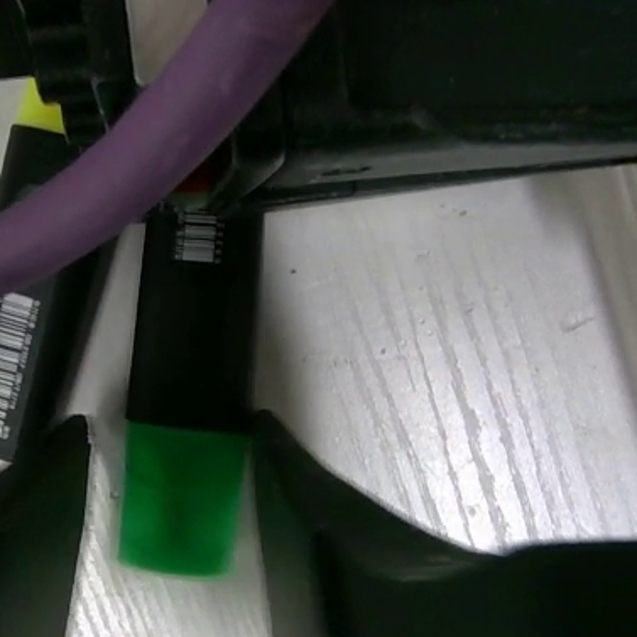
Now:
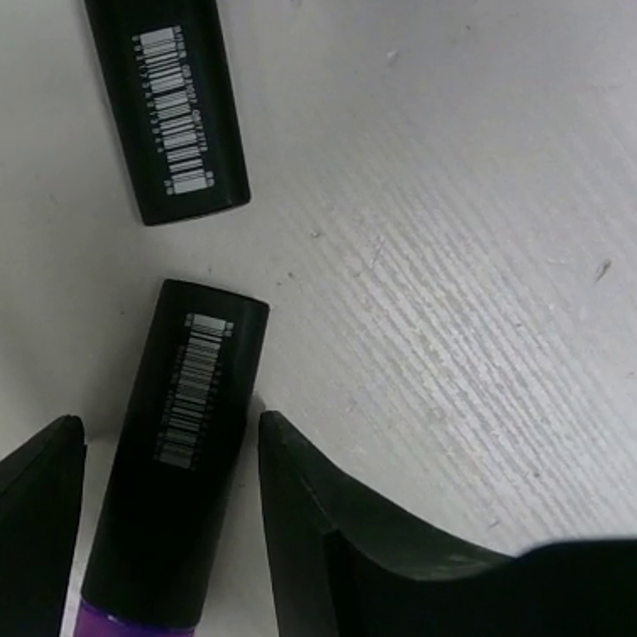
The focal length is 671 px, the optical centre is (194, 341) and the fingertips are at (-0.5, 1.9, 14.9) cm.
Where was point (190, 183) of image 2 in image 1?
out of view
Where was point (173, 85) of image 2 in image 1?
[12, 344]
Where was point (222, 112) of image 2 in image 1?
[43, 386]
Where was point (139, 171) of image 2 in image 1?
out of view
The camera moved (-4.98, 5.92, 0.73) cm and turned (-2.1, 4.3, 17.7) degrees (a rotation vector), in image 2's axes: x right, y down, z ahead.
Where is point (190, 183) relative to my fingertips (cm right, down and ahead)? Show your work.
Same point in image 1: out of view, so can't triangulate
Depth by eye ~ 13.7 cm
Right of the camera = (x - centre x) * depth / focal length = (190 - 194) * 13.7 / 671 = -0.1 cm
Down from the camera = (y - centre y) * depth / focal length = (183 - 341) * 13.7 / 671 = -3.2 cm
Offset = (right, down, depth) - fingertips = (-0.1, -3.2, 13.7) - (-0.5, 1.9, 14.9) = (0.4, -5.1, -1.2) cm
Would closing now pinch that exact spot? no
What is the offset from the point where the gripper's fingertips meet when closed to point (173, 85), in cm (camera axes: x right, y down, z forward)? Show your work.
Same point in image 1: (12, 344)
Lens distortion: small
Without the rotation = (12, 344) rotated by (2.1, -4.3, -17.7) degrees = (-36, 384)
Disparity in y = 384 - 85 = 299 px
Pixels from centre = 384 - 341 = 43 px
Depth = (focal length * move down - pixels from centre * move ahead) / disparity = (671 * 5.92 - 43 * 0.73) / 299 = (3972.32 - 31.39) / 299 = 3940.93 / 299 = 13.2 cm
Right of the camera = (x - centre x) * depth / focal length = (173 - 194) * 13.2 / 671 = -0.4 cm
Down from the camera = (y - centre y) * depth / focal length = (85 - 341) * 13.2 / 671 = -5.0 cm
Offset = (right, down, depth) - fingertips = (-0.4, -5.0, 13.2) - (-0.5, 1.9, 14.9) = (0.1, -6.9, -1.7) cm
Would closing now pinch that exact spot? no
